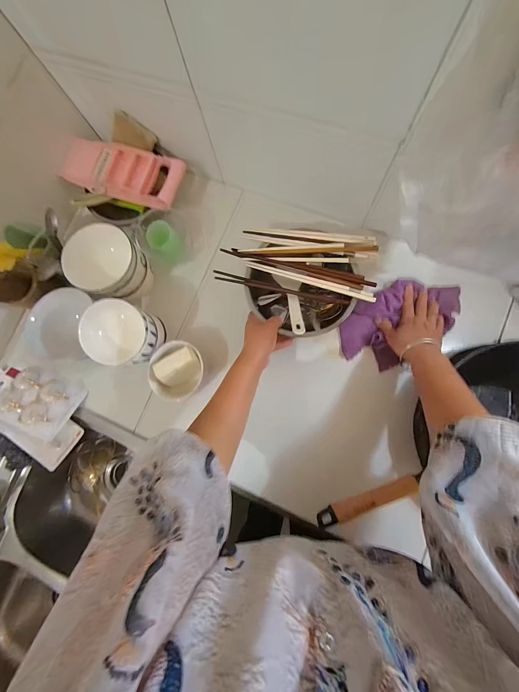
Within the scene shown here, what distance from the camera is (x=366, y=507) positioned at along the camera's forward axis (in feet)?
1.416

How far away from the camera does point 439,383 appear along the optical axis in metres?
0.379

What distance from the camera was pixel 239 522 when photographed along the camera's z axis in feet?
1.653

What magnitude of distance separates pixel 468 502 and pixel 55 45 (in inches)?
33.98

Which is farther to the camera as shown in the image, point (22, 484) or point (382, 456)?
point (22, 484)

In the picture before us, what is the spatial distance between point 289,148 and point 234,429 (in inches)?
21.88

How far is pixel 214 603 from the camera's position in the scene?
23.5 centimetres

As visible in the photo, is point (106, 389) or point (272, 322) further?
point (106, 389)

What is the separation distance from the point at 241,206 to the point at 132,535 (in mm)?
600

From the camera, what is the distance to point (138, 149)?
21.94 inches

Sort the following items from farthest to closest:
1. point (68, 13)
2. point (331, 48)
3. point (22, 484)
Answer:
1. point (22, 484)
2. point (331, 48)
3. point (68, 13)

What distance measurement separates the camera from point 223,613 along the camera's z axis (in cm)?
22.6

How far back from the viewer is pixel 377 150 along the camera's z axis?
53.0cm

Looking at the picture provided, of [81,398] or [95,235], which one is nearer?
[95,235]

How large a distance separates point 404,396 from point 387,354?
8.6cm

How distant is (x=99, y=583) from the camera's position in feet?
0.749

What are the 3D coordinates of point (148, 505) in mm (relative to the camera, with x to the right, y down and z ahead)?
(-126, 180, 304)

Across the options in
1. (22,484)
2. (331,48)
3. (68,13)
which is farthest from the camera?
(22,484)

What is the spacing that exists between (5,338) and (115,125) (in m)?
0.521

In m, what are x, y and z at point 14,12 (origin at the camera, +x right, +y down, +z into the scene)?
(-0.365, -0.498, 0.401)

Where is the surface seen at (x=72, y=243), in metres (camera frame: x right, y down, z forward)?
(-0.352, -0.193, 0.505)

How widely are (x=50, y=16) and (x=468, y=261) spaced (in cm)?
67.7

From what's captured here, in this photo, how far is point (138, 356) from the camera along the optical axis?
466 mm
